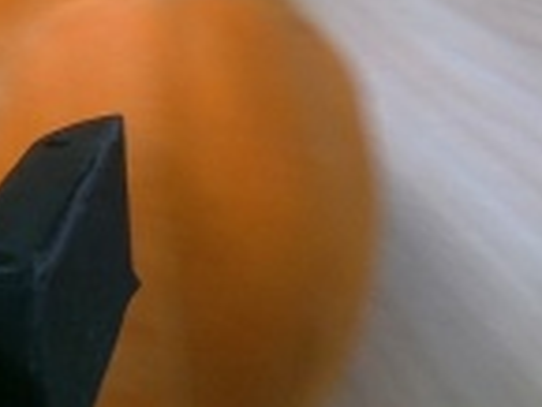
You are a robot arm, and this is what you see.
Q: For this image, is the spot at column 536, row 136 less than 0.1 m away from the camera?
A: no
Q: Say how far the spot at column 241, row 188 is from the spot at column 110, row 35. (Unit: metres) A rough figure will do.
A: approximately 0.04 m
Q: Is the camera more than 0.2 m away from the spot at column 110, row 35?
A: no
